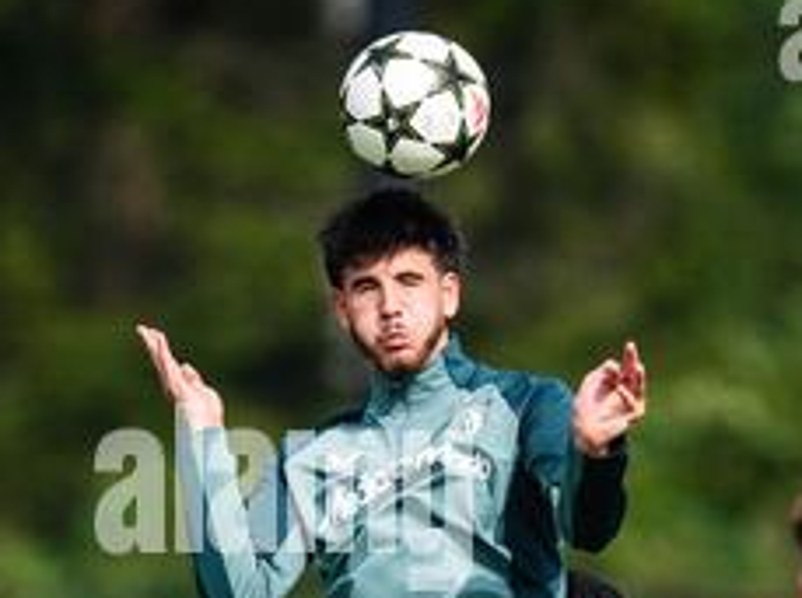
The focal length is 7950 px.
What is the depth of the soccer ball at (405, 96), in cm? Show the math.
Edge pixels: (340, 104), (491, 104)
Physical size ≈ 26.9 cm
Size in pixels = 491 − 340 = 151 px
Distance from the camera = focal length × physical size ÷ size in pixels = 7950 × 26.9 ÷ 151 = 1416.3 cm
